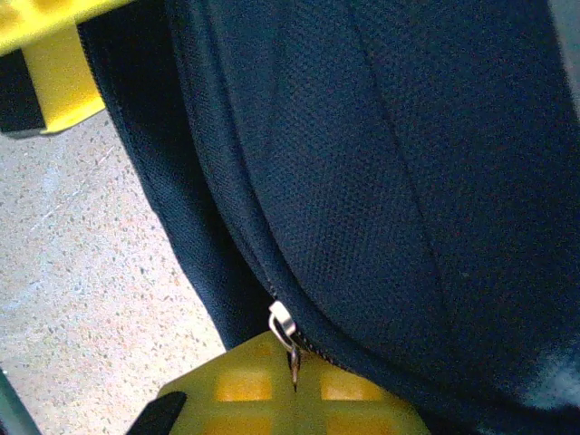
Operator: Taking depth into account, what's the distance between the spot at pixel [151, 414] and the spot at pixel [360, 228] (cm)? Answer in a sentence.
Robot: The estimated distance from the spot at pixel [360, 228] to the spot at pixel [151, 414] is 4.6 cm.
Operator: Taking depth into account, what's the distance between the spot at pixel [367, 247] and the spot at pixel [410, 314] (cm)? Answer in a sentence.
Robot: The estimated distance from the spot at pixel [410, 314] to the spot at pixel [367, 247] is 1.4 cm.
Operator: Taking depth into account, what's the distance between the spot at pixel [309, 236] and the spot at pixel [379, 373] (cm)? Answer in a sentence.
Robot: The estimated distance from the spot at pixel [379, 373] to the spot at pixel [309, 236] is 2.7 cm.
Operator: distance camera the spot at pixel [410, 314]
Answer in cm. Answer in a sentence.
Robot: In camera coordinates, the spot at pixel [410, 314] has a depth of 6.2 cm.
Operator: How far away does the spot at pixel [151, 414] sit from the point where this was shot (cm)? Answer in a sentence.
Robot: The distance from the camera to the spot at pixel [151, 414] is 5.7 cm.
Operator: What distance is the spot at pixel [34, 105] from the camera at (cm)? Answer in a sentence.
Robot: From where the picture was taken, the spot at pixel [34, 105] is about 14.2 cm away.
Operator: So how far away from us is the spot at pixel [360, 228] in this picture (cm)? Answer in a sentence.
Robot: The spot at pixel [360, 228] is at a depth of 6.3 cm.
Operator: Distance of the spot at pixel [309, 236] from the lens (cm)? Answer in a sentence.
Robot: The z-distance from the camera to the spot at pixel [309, 236] is 6.6 cm.
